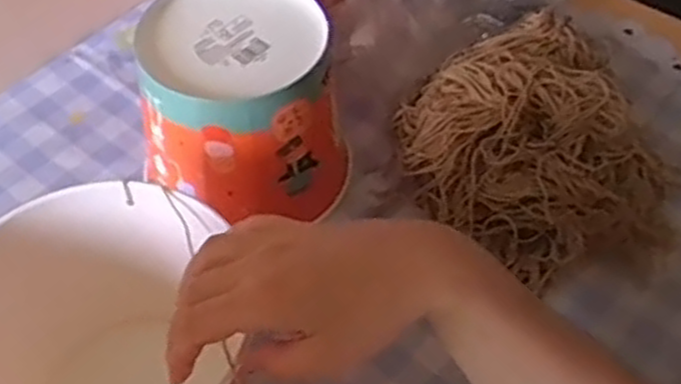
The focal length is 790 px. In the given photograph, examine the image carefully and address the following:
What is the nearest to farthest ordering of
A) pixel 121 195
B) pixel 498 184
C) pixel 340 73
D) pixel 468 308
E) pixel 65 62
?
pixel 468 308 < pixel 121 195 < pixel 498 184 < pixel 340 73 < pixel 65 62

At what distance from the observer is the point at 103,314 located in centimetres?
50.7

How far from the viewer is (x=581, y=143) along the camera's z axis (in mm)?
598

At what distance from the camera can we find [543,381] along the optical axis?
0.383m

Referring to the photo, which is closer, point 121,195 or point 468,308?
point 468,308

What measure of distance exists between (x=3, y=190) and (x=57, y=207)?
0.625 ft

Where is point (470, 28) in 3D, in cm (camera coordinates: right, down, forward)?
(11.1, -13.9, 66.9)

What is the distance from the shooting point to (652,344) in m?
0.553

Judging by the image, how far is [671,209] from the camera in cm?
60.9

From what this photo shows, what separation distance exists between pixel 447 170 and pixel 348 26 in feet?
0.434

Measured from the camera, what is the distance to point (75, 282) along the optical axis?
19.69 inches

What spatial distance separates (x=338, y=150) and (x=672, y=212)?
26.3cm

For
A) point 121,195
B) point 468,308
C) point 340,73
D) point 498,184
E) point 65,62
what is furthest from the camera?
point 65,62

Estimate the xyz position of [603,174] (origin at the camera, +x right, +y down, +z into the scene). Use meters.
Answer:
(0.201, -0.013, 0.600)

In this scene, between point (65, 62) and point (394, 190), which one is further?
point (65, 62)

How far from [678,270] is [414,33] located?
0.273 metres

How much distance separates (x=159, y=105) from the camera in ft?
1.690

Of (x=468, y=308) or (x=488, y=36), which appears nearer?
(x=468, y=308)

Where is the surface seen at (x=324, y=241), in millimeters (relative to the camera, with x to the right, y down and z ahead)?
(-7, 21, 342)

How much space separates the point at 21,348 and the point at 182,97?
0.184m

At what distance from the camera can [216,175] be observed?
54.3 centimetres

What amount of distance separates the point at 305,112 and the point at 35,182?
0.244m

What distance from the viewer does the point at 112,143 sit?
0.653 m
